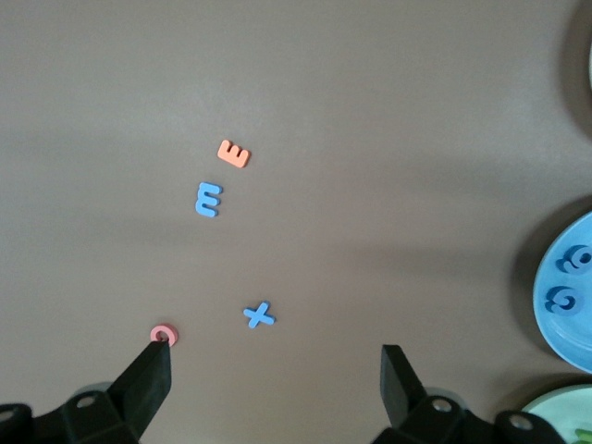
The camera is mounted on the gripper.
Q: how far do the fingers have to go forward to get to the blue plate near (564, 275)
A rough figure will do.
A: 22 cm.
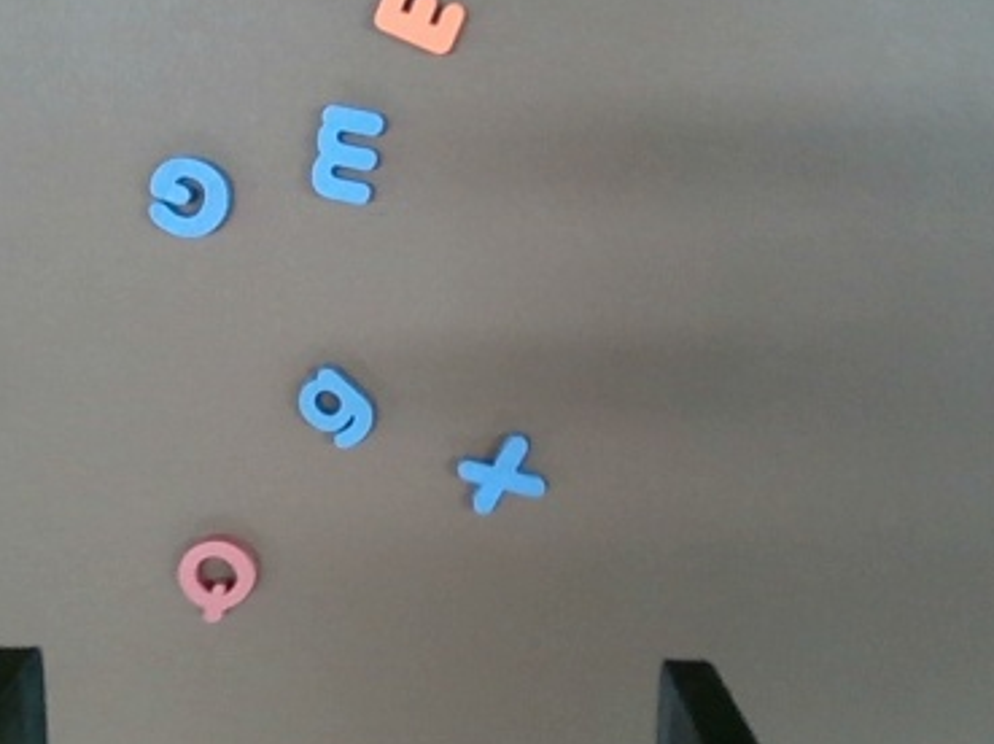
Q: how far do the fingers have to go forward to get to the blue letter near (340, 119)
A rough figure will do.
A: 26 cm.
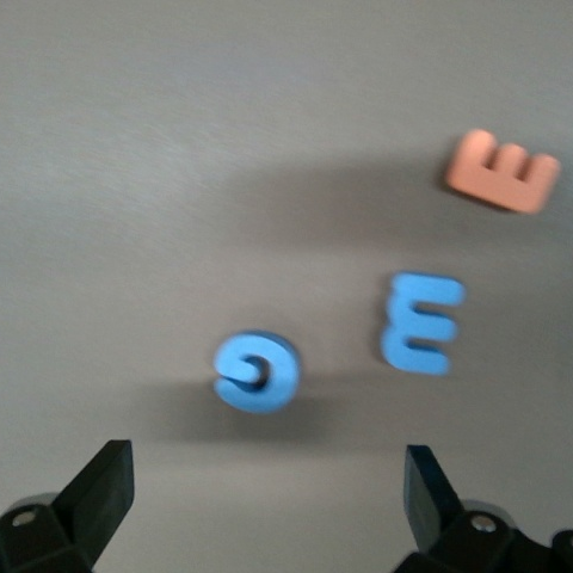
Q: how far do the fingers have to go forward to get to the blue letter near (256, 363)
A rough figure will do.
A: 2 cm.
